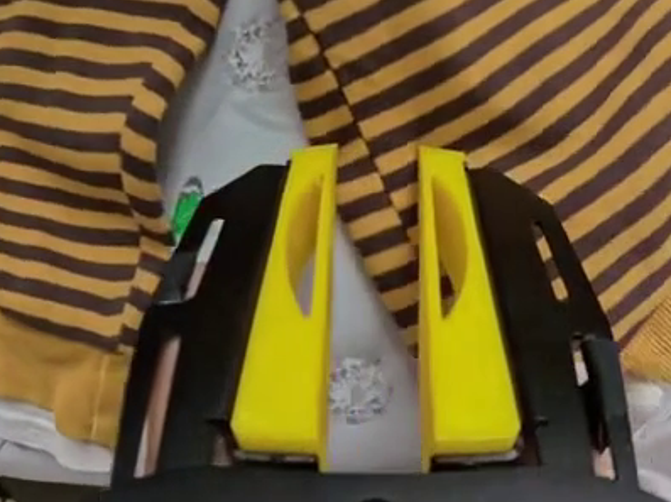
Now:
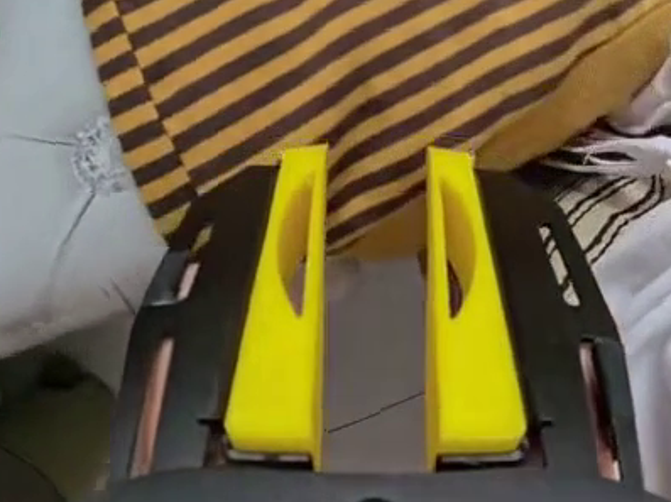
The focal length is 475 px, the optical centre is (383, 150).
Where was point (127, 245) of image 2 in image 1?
hidden
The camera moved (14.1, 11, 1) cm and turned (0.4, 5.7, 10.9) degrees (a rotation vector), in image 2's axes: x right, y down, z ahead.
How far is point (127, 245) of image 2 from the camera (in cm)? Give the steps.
Match in image 1: hidden, so can't triangulate
Depth ~ 16.7 cm
